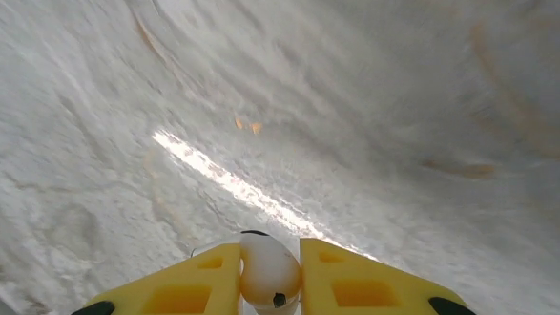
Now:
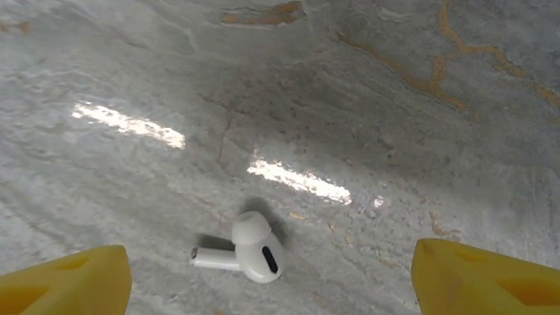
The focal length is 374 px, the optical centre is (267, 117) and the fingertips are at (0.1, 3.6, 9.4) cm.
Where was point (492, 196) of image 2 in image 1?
out of view
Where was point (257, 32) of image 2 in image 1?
[451, 181]
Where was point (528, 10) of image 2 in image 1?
out of view
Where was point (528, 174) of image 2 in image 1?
out of view
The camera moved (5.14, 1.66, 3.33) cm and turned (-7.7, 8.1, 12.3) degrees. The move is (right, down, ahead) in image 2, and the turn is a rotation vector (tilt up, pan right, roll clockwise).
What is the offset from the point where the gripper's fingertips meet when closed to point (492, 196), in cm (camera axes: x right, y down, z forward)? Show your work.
Match in image 1: out of view, so can't triangulate
Estimated depth ≈ 11.4 cm
Right of the camera = (x - centre x) × depth / focal length = (492 - 267) × 11.4 / 374 = 6.9 cm
Down from the camera = (y - centre y) × depth / focal length = (196 - 117) × 11.4 / 374 = 2.4 cm
Offset = (right, down, depth) - fingertips = (6.9, 2.4, 11.4) - (0.1, 3.6, 9.4) = (6.8, -1.2, 2.0) cm
Between the fingers? no
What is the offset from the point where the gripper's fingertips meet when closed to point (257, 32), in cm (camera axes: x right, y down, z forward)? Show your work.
Match in image 1: (451, 181)
Lens distortion: small
With the camera's turn undone = (451, 181) rotated by (7.7, -8.1, -12.3) degrees = (392, 96)
Disparity in x = 392 - 257 = 135 px
Pixels from centre = 392 - 267 = 125 px
Depth = (focal length × move right - pixels from centre × move ahead) / disparity = (374 × 5.14 - 125 × 3.33) / 135 = (1922.36 - 416.25) / 135 = 1506.11 / 135 = 11.2 cm
Right of the camera = (x - centre x) × depth / focal length = (257 - 267) × 11.2 / 374 = -0.3 cm
Down from the camera = (y - centre y) × depth / focal length = (32 - 117) × 11.2 / 374 = -2.5 cm
Offset = (right, down, depth) - fingertips = (-0.3, -2.5, 11.2) - (0.1, 3.6, 9.4) = (-0.4, -6.1, 1.8) cm
Between the fingers? no
